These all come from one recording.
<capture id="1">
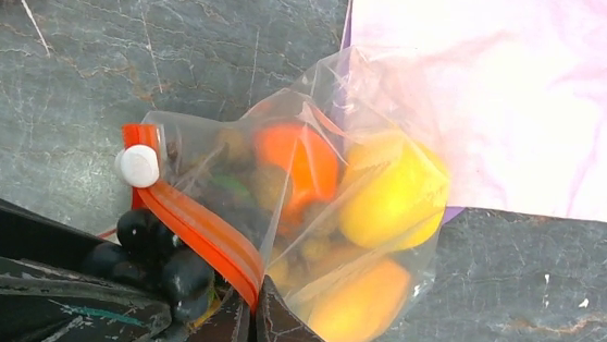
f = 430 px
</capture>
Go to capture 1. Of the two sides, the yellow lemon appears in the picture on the right.
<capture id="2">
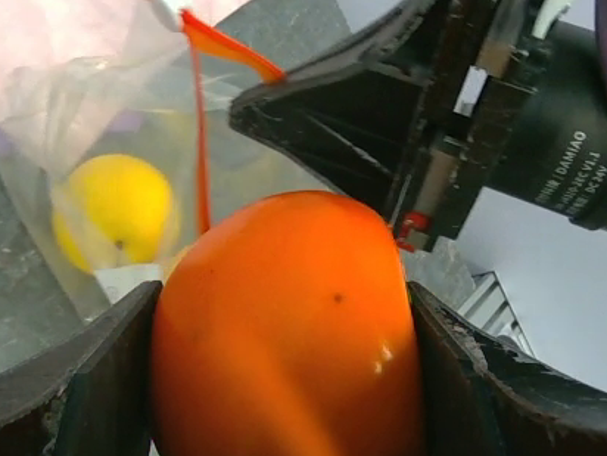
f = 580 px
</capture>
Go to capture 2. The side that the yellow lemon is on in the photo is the left.
